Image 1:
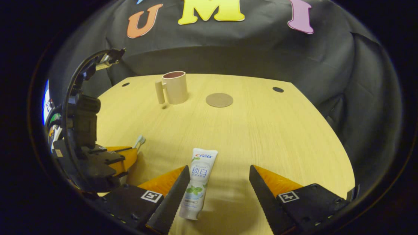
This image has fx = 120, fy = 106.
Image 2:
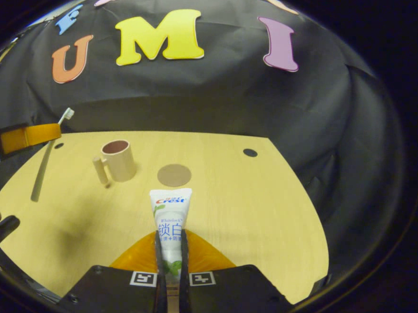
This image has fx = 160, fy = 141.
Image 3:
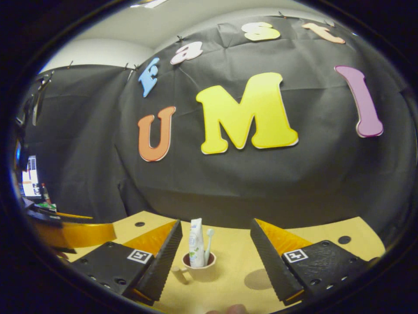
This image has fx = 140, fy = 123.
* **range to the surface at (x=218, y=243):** 0.38 m
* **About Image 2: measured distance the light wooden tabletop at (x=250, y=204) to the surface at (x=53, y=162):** 0.68 m
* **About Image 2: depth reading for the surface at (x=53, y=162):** 0.35 m
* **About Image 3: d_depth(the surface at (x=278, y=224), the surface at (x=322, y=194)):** 0.07 m
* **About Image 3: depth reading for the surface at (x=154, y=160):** 0.65 m
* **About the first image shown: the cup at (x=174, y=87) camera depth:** 0.34 m
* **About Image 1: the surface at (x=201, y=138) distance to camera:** 0.26 m
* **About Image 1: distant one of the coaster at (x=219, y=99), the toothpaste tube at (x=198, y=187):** The coaster
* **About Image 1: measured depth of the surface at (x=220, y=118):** 0.32 m
